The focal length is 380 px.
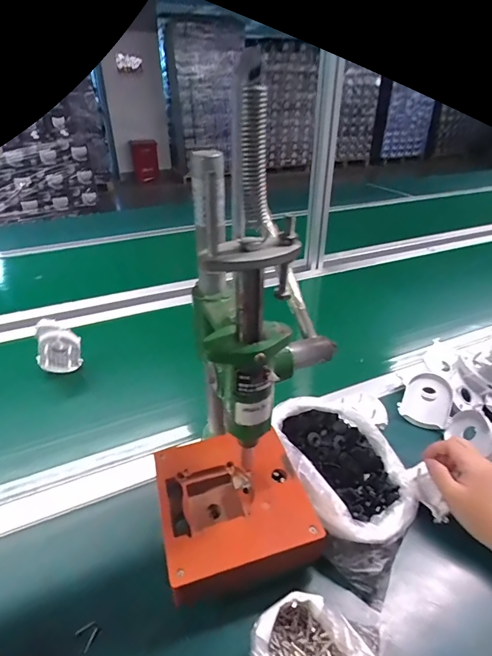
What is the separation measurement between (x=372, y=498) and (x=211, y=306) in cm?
30.4

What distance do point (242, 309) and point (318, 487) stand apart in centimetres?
25.1

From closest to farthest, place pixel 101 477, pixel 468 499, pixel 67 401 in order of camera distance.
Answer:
1. pixel 468 499
2. pixel 101 477
3. pixel 67 401

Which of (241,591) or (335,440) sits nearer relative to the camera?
(241,591)

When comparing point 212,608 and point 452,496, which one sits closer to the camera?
point 212,608

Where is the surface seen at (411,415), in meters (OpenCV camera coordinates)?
(0.247, 0.131, 0.569)

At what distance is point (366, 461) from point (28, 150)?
2.084 meters

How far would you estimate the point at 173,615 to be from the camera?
1.221 feet

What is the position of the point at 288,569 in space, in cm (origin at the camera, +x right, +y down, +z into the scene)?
(4.5, 25.3, 40.0)

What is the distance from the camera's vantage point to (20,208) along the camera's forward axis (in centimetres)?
195.6

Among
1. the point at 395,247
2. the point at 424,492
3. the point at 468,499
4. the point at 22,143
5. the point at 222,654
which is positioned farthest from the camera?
the point at 22,143

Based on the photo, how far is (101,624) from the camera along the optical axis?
1.190 ft

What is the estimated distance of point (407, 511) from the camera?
42.7 cm

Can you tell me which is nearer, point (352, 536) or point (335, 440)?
point (352, 536)

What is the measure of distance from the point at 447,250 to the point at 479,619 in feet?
3.001

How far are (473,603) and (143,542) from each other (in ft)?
1.131

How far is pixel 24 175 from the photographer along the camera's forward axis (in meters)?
1.887

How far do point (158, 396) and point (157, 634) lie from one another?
32.5 centimetres

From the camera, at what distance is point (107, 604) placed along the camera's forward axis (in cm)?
37.4

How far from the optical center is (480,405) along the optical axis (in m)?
0.559

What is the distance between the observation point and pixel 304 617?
337 mm

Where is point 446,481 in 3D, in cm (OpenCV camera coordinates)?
(22.4, 17.1, 42.6)

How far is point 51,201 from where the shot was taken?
6.613ft
